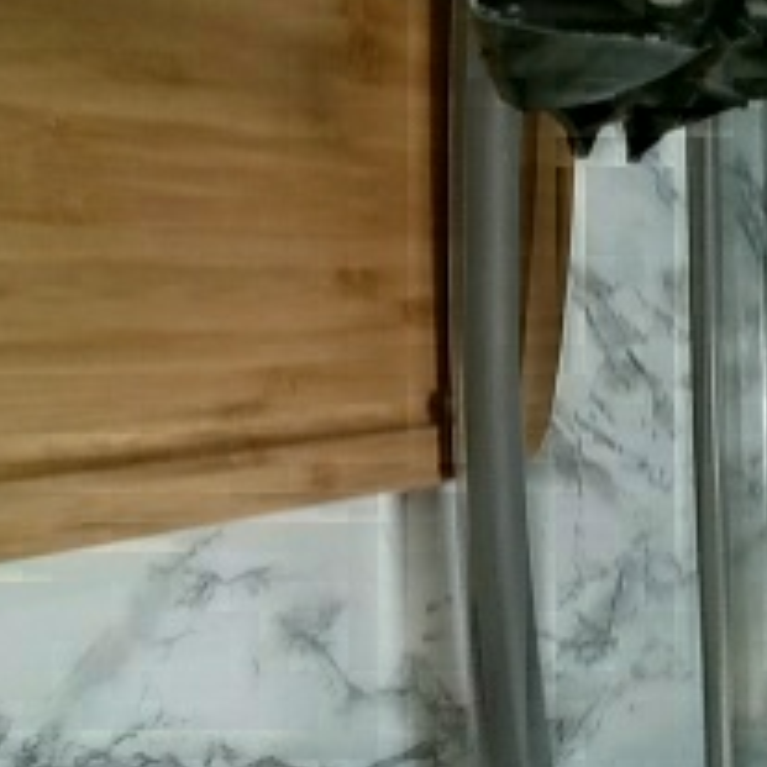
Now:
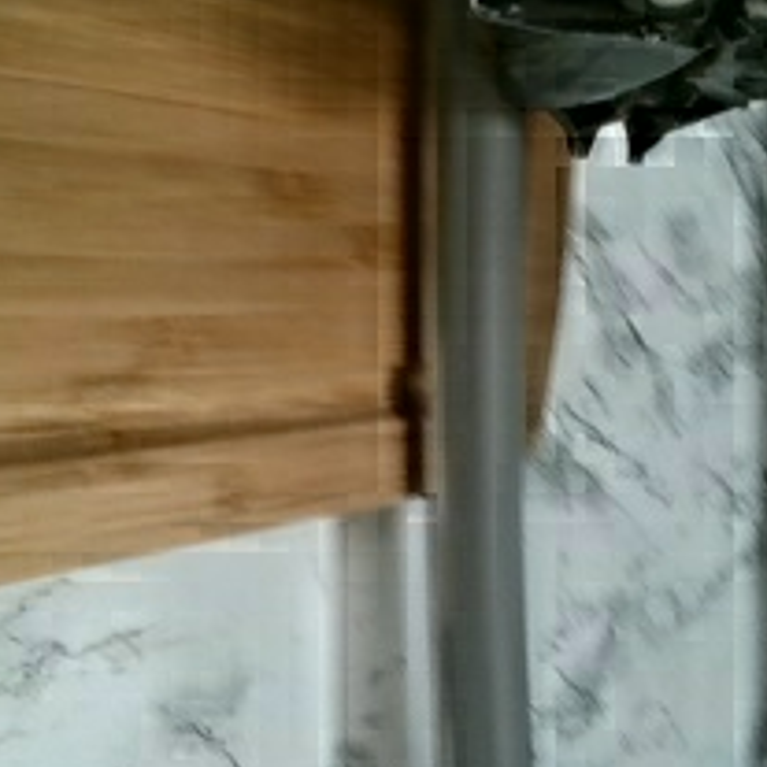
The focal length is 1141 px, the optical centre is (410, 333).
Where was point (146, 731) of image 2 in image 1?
[272, 635]
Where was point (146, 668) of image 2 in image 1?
[271, 593]
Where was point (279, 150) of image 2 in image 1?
[349, 253]
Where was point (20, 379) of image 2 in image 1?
[194, 407]
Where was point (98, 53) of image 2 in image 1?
[235, 207]
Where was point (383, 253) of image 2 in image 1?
[423, 316]
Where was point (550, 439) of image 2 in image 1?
[561, 439]
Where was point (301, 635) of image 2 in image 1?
[376, 577]
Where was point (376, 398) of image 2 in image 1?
[420, 412]
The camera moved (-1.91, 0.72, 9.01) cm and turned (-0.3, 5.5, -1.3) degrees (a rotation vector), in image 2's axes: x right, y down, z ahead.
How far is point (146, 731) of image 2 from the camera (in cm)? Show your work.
In image 1: (272, 635)
Lens distortion: small
Corrected for the turn = (272, 635) rotated by (0.3, -5.5, 1.3) degrees = (153, 629)
Shift in y = 629 - 731 = -102 px
Pixels from centre = 629 - 333 = 296 px
Depth = (focal length * move down - pixels from centre * move ahead) / shift = (1141 * 0.72 - 296 * 9.01) / (-102) = (821.52 - 2666.96) / (-102) = -1845.44 / (-102) = 18.1 cm
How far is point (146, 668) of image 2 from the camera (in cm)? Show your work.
In image 1: (271, 593)
Lens distortion: small
Corrected for the turn = (271, 593) rotated by (0.3, -5.5, 1.3) degrees = (152, 587)
Shift in y = 587 - 668 = -81 px
Pixels from centre = 587 - 333 = 254 px
Depth = (focal length * move down - pixels from centre * move ahead) / shift = (1141 * 0.72 - 254 * 9.01) / (-81) = (821.52 - 2288.54) / (-81) = -1467.02 / (-81) = 18.1 cm
